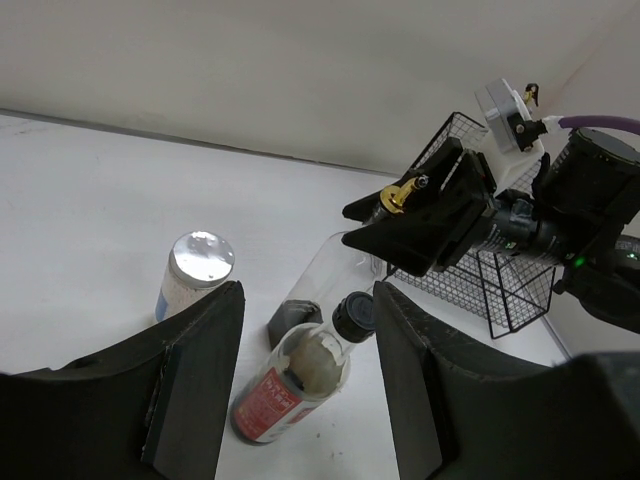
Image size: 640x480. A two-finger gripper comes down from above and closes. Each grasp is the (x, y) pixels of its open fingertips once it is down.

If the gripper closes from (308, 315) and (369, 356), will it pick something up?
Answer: Yes

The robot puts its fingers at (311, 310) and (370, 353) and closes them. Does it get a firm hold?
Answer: Yes

